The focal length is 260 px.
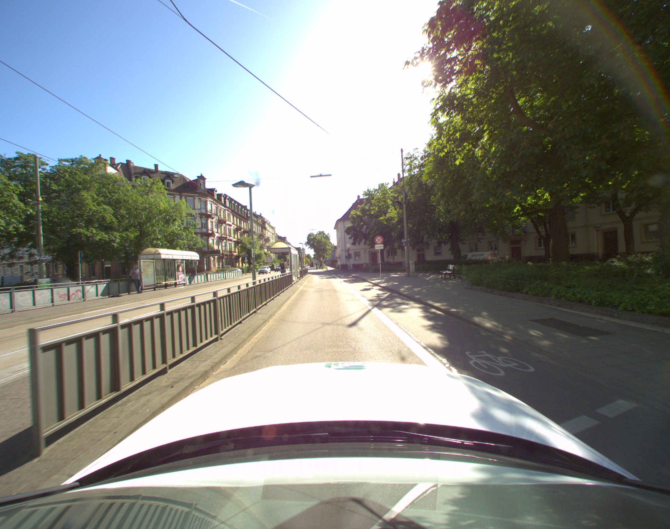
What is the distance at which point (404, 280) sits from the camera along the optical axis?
1695 cm

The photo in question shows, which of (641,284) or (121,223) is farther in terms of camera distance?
(121,223)

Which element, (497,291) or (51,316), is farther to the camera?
(51,316)

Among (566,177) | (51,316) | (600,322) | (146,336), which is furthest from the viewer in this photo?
(51,316)

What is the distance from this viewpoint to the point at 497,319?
5.82 metres

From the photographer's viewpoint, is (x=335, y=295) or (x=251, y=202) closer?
(x=251, y=202)

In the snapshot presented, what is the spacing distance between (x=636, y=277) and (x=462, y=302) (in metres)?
4.39

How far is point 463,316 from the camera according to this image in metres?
6.43

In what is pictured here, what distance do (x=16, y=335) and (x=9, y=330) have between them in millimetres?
1381

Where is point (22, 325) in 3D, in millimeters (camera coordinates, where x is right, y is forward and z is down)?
(-9657, 8202, 1862)

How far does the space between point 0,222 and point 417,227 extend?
2917 cm

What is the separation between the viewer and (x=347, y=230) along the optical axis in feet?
152

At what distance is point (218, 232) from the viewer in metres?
56.0

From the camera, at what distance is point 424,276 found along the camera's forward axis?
18224mm

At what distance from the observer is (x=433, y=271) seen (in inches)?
831

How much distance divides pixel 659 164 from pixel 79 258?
117 feet

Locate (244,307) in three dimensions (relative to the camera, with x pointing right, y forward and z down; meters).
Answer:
(-2.32, 6.67, 1.10)

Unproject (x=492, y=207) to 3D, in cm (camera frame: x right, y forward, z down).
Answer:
(1065, 1708, -382)

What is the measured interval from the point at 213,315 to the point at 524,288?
8707 millimetres

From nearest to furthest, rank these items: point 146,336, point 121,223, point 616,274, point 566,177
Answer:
point 146,336 < point 566,177 < point 616,274 < point 121,223

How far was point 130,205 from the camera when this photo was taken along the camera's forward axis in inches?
1113

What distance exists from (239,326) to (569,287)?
850 centimetres

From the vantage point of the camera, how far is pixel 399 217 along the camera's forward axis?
2606cm
